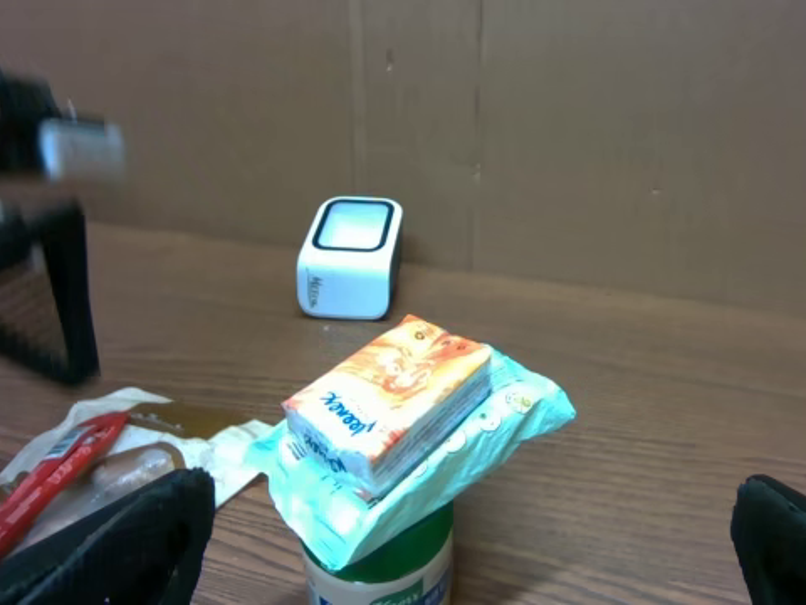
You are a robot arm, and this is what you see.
Operator: Dragging the barcode at x=61, y=447 to the right in the image: away from the centre or toward the centre?
Robot: toward the centre
Operator: After mirroring the image horizontally, which of the two has the larger x coordinate, the snack packet at x=343, y=523 or the barcode at x=61, y=447?
Robot: the barcode
Operator: Someone says the barcode at x=61, y=447 is nearer to the camera than the snack packet at x=343, y=523. Are they right?
Robot: no
